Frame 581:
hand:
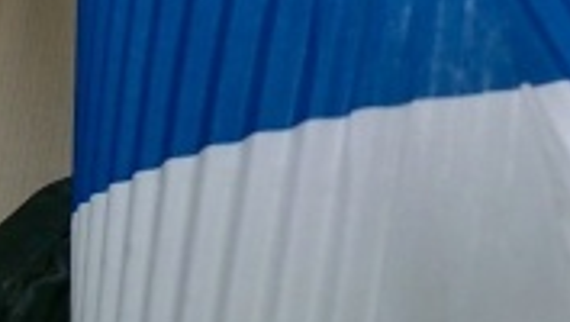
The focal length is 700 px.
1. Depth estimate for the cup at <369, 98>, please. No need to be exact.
approximately 5 cm
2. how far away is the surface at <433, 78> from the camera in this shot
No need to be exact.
approximately 5 cm
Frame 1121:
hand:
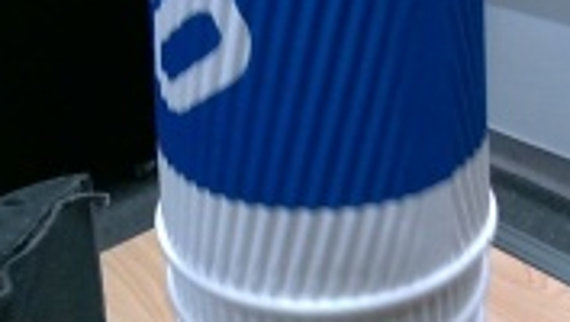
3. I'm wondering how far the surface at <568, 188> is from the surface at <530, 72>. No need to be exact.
approximately 31 cm
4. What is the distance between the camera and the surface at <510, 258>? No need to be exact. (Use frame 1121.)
approximately 58 cm
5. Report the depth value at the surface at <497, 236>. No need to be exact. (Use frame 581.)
approximately 5 cm
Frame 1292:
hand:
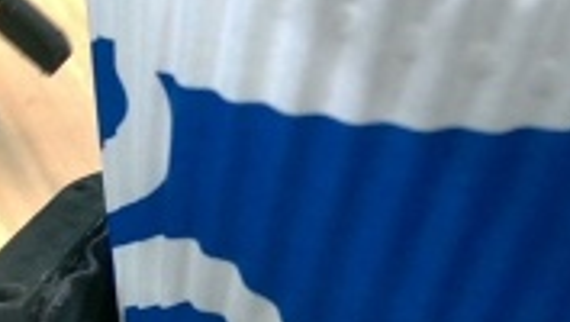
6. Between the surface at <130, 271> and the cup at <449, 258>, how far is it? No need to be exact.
approximately 3 cm
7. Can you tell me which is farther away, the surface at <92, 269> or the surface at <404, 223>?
the surface at <92, 269>
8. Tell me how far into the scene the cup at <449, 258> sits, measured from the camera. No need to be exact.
approximately 5 cm
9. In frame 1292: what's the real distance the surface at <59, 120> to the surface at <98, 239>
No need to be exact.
approximately 38 cm
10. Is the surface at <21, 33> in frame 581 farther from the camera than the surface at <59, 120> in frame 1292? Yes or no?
no
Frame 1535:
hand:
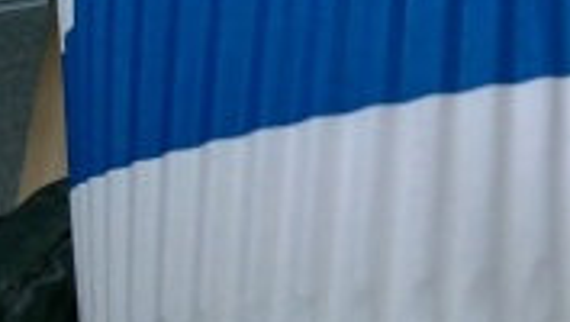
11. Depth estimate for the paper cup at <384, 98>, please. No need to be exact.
approximately 5 cm
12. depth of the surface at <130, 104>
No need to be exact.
approximately 6 cm
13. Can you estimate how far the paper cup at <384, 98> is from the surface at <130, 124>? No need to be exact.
approximately 2 cm
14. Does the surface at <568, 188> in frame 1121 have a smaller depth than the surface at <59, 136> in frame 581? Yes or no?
no
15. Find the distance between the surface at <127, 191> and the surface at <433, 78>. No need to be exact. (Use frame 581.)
approximately 3 cm
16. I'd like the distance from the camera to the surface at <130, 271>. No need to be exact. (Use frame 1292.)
approximately 7 cm
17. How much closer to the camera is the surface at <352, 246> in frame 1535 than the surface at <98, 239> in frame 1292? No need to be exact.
3 cm
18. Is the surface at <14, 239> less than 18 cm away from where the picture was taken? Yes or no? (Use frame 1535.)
yes
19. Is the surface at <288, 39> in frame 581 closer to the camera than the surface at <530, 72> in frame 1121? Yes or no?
yes
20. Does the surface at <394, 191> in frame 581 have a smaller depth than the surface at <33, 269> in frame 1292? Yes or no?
yes
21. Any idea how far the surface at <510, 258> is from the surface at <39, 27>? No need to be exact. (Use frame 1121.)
approximately 102 cm
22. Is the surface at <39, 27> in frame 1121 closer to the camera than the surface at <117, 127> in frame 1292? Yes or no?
no
